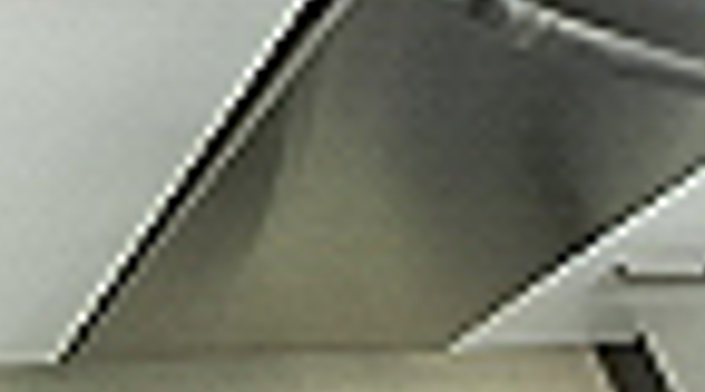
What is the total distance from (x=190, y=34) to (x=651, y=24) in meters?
0.385

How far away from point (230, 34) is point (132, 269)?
1.189 ft

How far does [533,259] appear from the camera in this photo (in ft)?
3.896

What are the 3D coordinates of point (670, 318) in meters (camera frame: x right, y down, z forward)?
(0.574, 0.222, 1.625)

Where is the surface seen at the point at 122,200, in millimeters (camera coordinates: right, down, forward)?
(-211, 5, 808)

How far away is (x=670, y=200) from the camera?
1.153 metres

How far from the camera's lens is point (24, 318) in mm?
942

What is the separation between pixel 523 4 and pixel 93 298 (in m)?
0.566

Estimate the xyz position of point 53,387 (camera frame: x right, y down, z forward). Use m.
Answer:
(-0.387, 0.248, 1.135)

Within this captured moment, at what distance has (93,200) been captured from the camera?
794 millimetres

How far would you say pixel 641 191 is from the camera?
1.091m

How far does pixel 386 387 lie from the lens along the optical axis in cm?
144.3

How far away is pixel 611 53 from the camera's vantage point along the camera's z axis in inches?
26.92

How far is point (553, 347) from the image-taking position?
5.674 feet

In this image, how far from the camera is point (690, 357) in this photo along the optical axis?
5.222 feet
